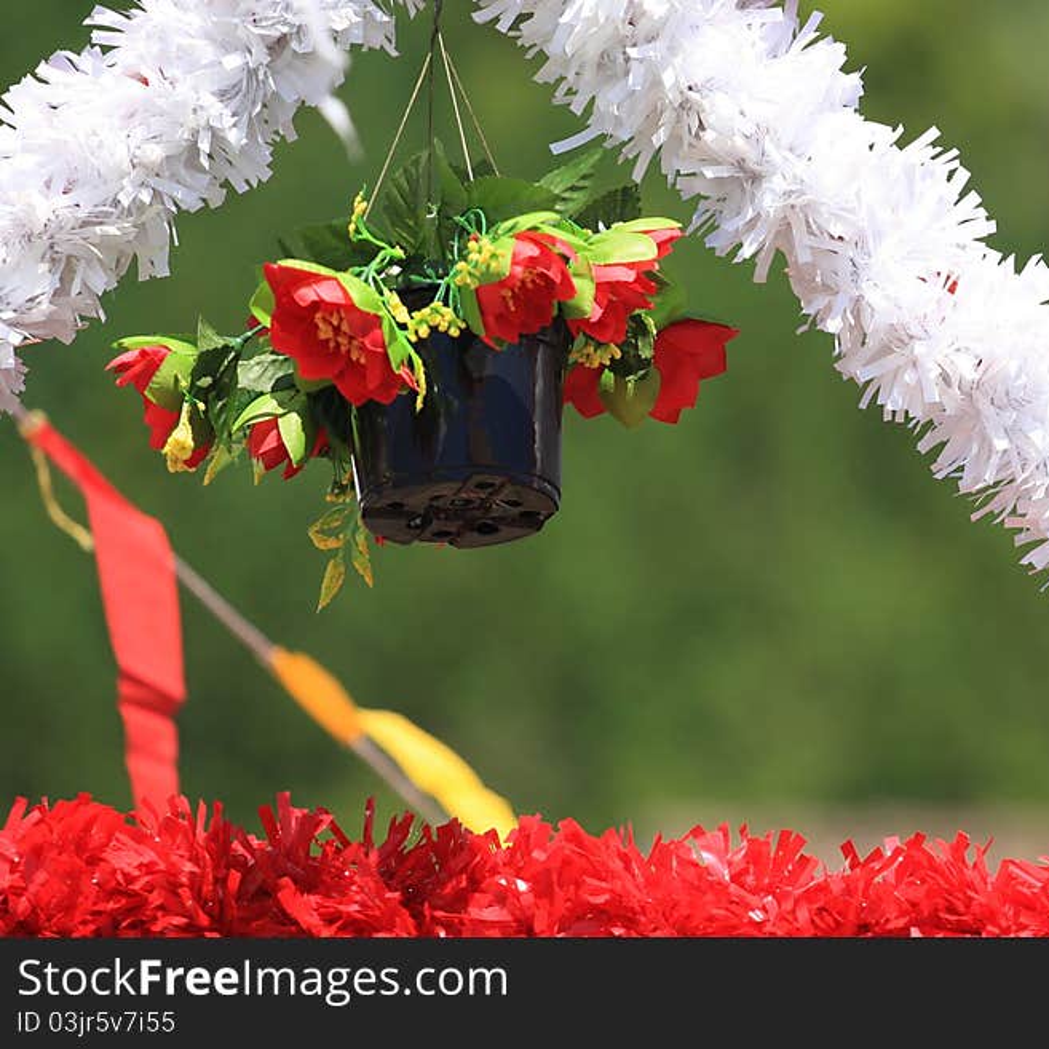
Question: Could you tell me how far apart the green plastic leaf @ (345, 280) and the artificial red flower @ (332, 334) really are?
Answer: 0.1 ft

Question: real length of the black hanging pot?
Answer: 0.5 ft

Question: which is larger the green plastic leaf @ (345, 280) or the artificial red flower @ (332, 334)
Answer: the artificial red flower

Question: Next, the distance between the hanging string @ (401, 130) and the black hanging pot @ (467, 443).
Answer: 0.6 ft

